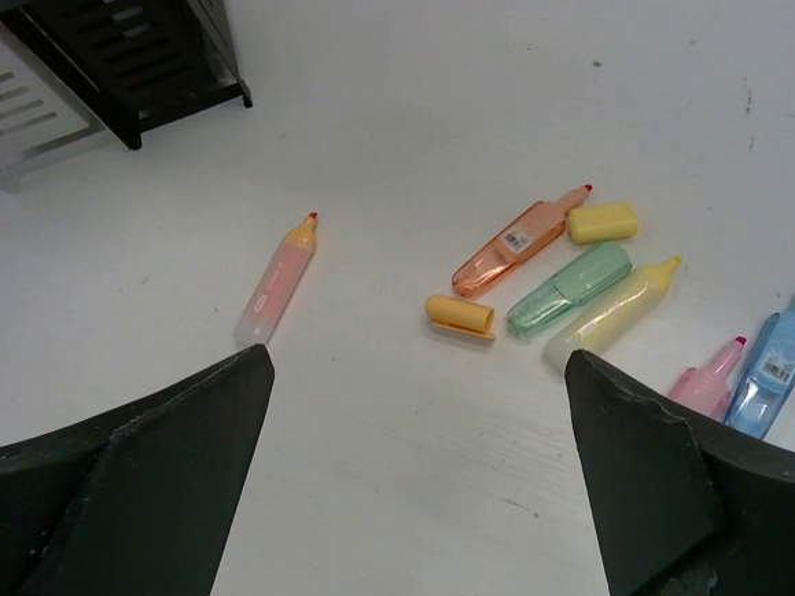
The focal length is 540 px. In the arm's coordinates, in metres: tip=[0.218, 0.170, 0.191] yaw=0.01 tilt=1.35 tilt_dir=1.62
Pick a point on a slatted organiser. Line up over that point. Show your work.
Slatted organiser: pixel (135, 37)
Where the gripper would land: (478, 468)
Offset right in the picture ≈ -0.227 m
Offset up in the picture ≈ 0.281 m
Picture right, in the arm's axes = (cos(yaw), sin(yaw)) = (cos(0.01), sin(0.01)) = (1.000, 0.010)
Picture up, in the arm's axes = (-sin(yaw), cos(yaw)) = (-0.010, 1.000)
Move = offset right * picture right + offset up * picture up = -0.227 * (1.000, 0.010) + 0.281 * (-0.010, 1.000) = (-0.230, 0.279) m
Target = tip + move = (0.218, 0.170) + (-0.230, 0.279) = (-0.012, 0.449) m
Distance to move = sqrt((-0.230)^2 + 0.279^2) = 0.362 m
Already lined up (within 0.02 m)? 0.362 >= 0.02, so no
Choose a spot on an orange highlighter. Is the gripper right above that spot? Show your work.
Orange highlighter: pixel (538, 225)
Where the gripper would land: (478, 468)
Offset right in the picture ≈ 0.044 m
Offset up in the picture ≈ 0.148 m
Picture right, in the arm's axes = (cos(yaw), sin(yaw)) = (cos(0.01), sin(0.01)) = (1.000, 0.010)
Picture up, in the arm's axes = (-sin(yaw), cos(yaw)) = (-0.010, 1.000)
Move = offset right * picture right + offset up * picture up = 0.044 * (1.000, 0.010) + 0.148 * (-0.010, 1.000) = (0.043, 0.148) m
Target = tip + move = (0.218, 0.170) + (0.043, 0.148) = (0.261, 0.318) m
Distance to move = sqrt(0.043^2 + 0.148^2) = 0.154 m
Lined up (within 0.02 m)? 0.154 >= 0.02, so no
